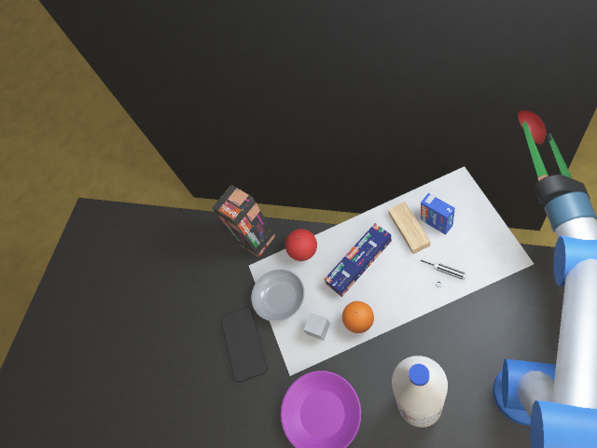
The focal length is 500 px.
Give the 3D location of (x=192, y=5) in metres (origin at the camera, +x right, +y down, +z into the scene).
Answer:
(-0.246, -0.508, 1.172)

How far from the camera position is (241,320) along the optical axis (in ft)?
3.840

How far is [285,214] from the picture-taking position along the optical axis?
6.559 feet

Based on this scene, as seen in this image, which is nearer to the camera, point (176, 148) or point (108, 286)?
point (108, 286)

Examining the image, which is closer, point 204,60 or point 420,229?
point 420,229

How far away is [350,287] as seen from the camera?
1.153 meters

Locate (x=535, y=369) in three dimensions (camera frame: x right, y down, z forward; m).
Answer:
(0.414, 0.253, 0.879)

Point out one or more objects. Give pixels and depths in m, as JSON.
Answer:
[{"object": "block", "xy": [316, 326], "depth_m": 1.091}, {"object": "box", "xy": [358, 259], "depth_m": 1.143}, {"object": "bowl", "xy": [534, 125], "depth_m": 0.963}, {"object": "bottle", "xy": [420, 390], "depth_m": 0.765}]

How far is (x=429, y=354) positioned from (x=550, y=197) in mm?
398

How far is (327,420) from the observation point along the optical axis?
3.395 feet

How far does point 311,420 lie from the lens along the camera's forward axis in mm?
1042

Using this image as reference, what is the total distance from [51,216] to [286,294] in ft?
5.035

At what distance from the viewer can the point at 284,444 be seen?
1.035 metres

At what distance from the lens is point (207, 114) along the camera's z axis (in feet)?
5.110

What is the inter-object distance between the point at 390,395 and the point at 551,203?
48.8 cm

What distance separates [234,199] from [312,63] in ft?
1.375

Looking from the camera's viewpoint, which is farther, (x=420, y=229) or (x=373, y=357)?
(x=420, y=229)

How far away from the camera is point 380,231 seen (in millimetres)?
1163
